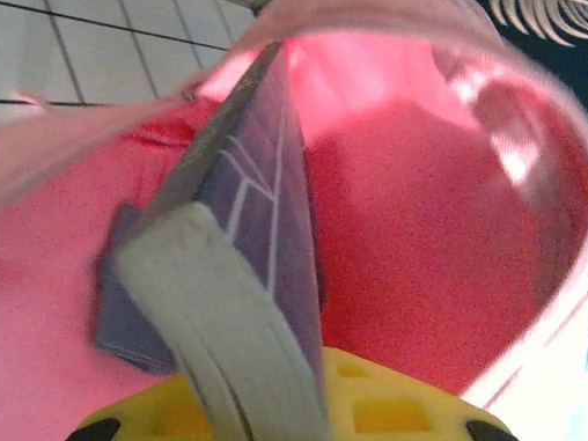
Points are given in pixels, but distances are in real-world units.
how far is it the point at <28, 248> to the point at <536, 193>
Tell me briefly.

Just about 32.3 cm.

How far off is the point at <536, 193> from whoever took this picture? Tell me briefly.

About 16.7 cm.

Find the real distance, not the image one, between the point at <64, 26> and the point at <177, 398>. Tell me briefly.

48.3 cm or so.

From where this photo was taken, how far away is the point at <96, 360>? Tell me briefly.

Approximately 34.3 cm.

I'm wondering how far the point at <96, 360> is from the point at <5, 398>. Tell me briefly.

roughly 6.4 cm

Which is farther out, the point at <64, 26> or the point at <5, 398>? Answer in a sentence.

The point at <64, 26> is deeper.

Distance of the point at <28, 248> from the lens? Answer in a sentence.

Its depth is about 32.5 cm.

